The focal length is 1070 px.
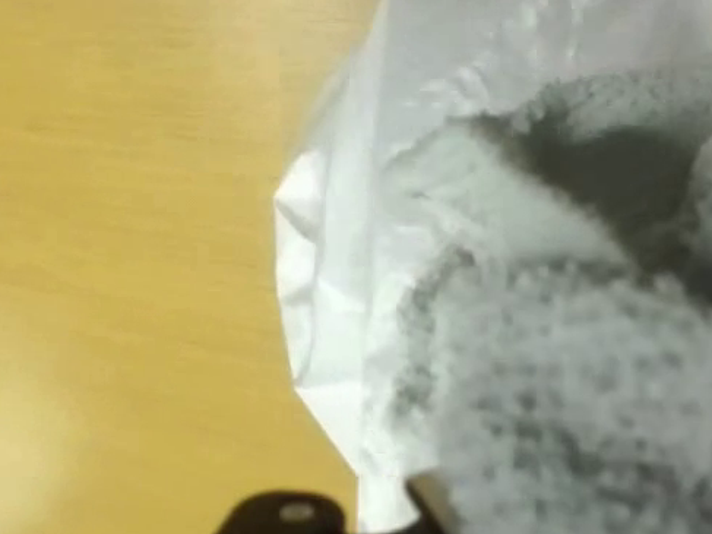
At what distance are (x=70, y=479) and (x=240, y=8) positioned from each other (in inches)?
17.35

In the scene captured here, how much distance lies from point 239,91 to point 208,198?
0.066m

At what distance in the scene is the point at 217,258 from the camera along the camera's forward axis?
521 mm

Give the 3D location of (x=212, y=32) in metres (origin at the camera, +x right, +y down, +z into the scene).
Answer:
(-0.056, -0.093, 0.440)

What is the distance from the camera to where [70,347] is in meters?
0.647

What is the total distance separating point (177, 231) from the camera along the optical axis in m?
0.525

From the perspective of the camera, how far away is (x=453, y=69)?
23.4 cm

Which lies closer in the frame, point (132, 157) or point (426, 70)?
point (426, 70)

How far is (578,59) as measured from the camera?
223 millimetres

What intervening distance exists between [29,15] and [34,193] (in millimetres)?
110

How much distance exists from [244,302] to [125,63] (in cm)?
12.5

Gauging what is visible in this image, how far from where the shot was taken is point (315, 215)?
326mm

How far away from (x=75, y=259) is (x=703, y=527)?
521 mm

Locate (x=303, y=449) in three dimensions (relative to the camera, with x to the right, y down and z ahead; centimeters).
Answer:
(-2.8, 9.9, 57.6)

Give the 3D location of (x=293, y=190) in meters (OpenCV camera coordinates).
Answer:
(-0.019, -0.024, 0.342)

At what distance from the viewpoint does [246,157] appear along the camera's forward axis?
47.1 centimetres

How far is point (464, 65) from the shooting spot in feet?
0.761

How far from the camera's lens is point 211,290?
539mm

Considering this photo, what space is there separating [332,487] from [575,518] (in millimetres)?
489

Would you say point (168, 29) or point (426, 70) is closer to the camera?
point (426, 70)
